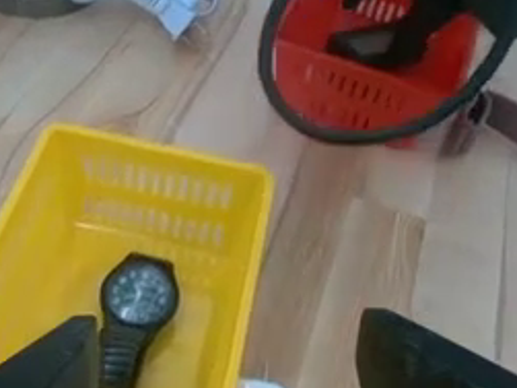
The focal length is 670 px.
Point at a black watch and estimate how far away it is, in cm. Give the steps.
Position in the image: (141, 292)
Edges: (136, 383), (141, 255)
Apparent size = √((141 - 136)² + (383 - 255)²) = 128 px
Actual size ≈ 6.1 cm
Depth = focal length × actual size / apparent size = 670 × 6.1 / 128 = 31.9 cm
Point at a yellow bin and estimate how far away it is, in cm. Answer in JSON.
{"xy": [118, 197], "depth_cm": 34.3}
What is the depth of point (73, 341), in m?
0.091
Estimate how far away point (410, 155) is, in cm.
41.7
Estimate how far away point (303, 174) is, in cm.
39.9
